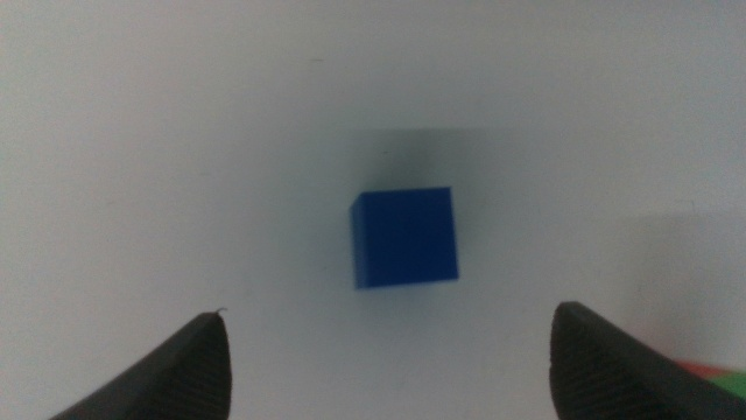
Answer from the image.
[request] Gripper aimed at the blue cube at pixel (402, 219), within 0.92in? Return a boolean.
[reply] false
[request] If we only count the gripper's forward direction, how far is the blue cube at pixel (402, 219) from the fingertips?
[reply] about 16.1cm
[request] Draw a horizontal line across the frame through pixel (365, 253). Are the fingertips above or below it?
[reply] below
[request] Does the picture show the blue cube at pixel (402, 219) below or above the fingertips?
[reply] above
